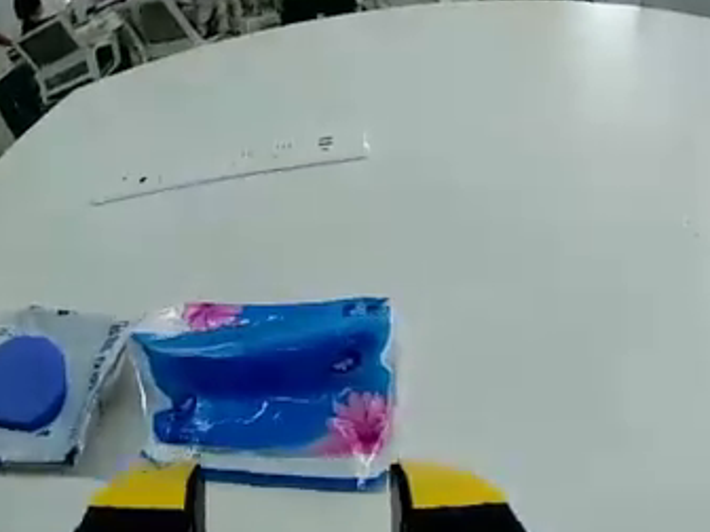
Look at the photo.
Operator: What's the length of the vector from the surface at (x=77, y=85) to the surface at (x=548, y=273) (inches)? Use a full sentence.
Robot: The actual distance between the surface at (x=77, y=85) and the surface at (x=548, y=273) is close to 116.9 inches.
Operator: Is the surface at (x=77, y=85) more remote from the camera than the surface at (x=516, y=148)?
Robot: Yes
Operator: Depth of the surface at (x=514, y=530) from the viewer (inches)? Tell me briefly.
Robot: The surface at (x=514, y=530) sits 2.9 inches from the camera.
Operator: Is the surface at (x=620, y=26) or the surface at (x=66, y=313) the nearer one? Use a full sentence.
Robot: Looking at the surface at (x=620, y=26) and the surface at (x=66, y=313), the camera sits closer to the surface at (x=66, y=313).
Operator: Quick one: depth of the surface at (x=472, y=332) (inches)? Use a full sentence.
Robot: The z-distance from the camera to the surface at (x=472, y=332) is 9.3 inches.
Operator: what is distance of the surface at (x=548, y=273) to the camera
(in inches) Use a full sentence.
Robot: Measured from the camera, the surface at (x=548, y=273) is 10.1 inches away.
